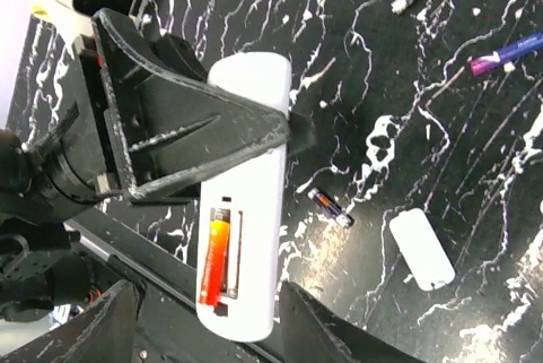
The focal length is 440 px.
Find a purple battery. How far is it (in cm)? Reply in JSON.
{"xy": [508, 55], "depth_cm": 30.0}
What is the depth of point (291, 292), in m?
0.14
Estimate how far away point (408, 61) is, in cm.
34.5
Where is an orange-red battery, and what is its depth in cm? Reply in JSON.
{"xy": [212, 258], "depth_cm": 22.2}
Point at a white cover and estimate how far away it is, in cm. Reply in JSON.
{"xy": [422, 248], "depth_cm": 33.9}
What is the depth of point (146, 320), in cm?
50.6
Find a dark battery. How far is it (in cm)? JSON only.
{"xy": [331, 205], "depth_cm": 37.5}
